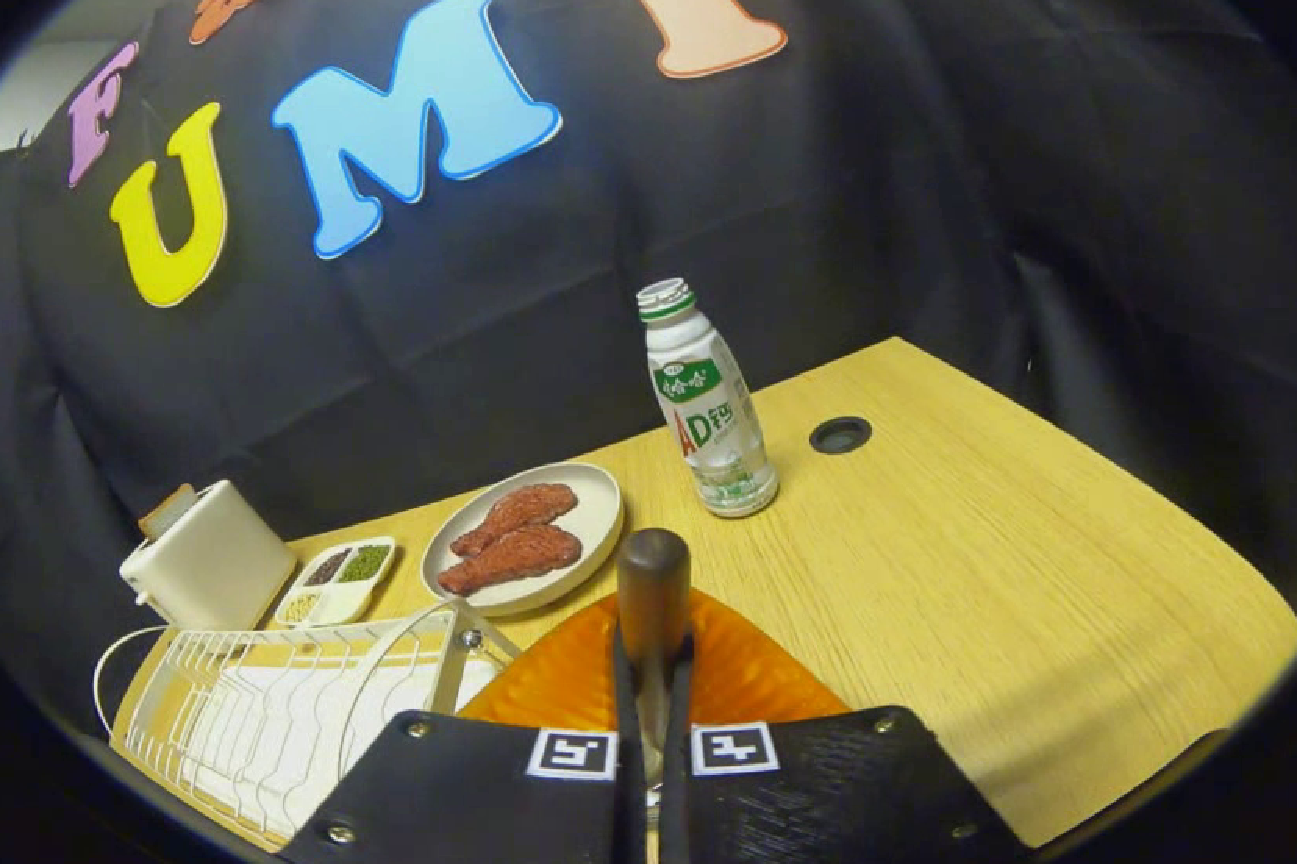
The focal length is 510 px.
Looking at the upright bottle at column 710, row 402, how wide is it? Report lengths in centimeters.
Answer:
It's about 5.8 centimeters across.
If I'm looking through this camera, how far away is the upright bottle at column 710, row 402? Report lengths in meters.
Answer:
About 0.324 meters.
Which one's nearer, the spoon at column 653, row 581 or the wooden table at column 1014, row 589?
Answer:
The spoon is nearer the lens.
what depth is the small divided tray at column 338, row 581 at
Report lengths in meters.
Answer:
0.434 meters.
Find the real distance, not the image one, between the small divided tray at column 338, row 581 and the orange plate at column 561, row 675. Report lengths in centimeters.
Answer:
It's about 49.5 centimeters.
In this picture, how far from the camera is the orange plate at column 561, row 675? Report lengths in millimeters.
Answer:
I'd say 93 millimeters.
